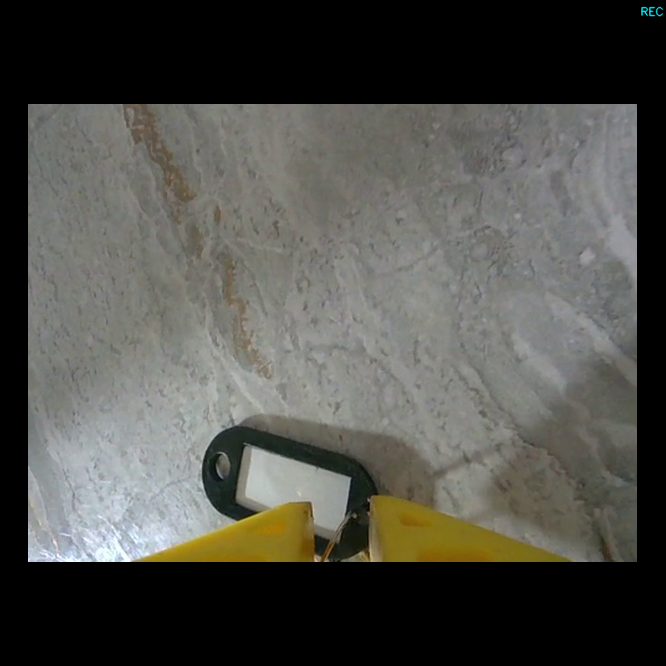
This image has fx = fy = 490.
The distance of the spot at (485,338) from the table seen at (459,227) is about 2.3 centimeters.
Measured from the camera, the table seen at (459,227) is 9.8 centimeters away.
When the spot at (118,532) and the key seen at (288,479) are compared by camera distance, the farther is the spot at (118,532).
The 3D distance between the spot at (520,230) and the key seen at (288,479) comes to 7.3 centimeters.
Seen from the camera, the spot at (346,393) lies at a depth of 10.8 centimeters.
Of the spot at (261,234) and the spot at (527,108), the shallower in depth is the spot at (527,108).
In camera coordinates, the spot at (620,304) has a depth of 8.4 centimeters.
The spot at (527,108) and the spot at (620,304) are 4.2 centimeters apart.
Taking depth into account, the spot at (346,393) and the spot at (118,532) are 8.6 centimeters apart.
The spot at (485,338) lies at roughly 9.5 centimeters from the camera.
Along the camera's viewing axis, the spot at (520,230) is 9.3 centimeters out.
